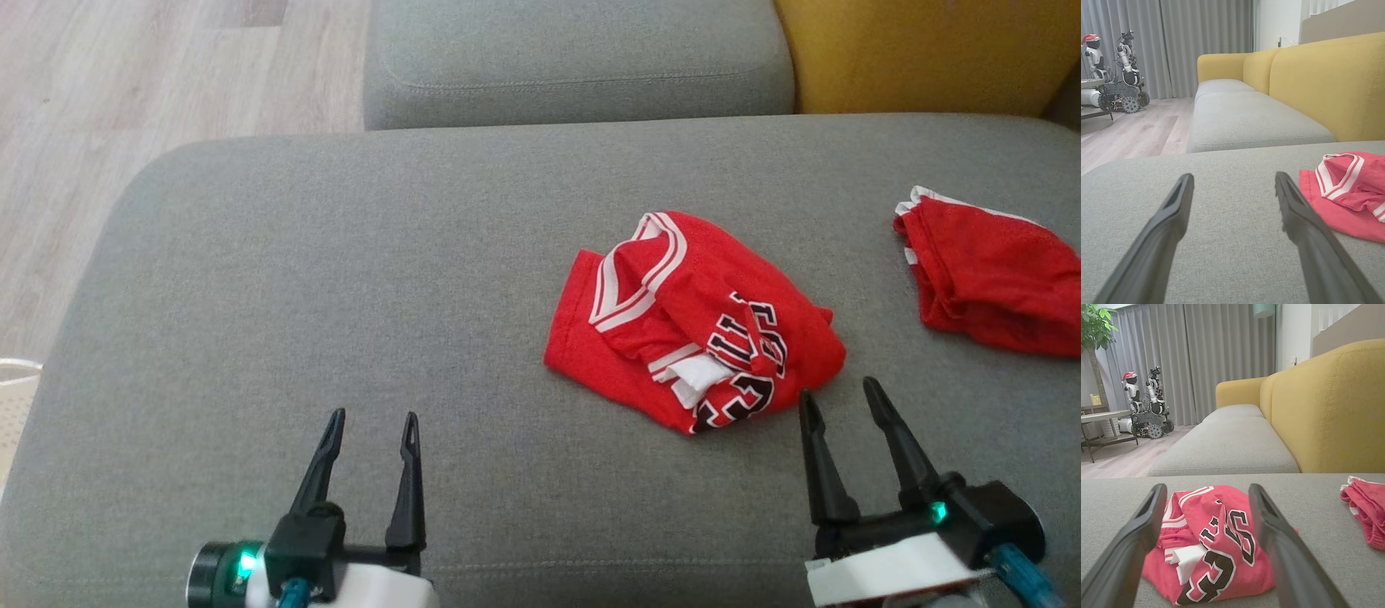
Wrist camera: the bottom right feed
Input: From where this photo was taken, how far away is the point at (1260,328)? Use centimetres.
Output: Approximately 343.4cm.
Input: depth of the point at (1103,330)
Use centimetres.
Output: Approximately 286.9cm.
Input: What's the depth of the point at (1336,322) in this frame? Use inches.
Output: Approximately 50.7in.
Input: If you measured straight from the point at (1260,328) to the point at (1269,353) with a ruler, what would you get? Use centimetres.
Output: Approximately 39.4cm.
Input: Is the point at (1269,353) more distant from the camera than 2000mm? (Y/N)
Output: Y.
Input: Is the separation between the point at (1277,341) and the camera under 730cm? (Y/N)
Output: Y.
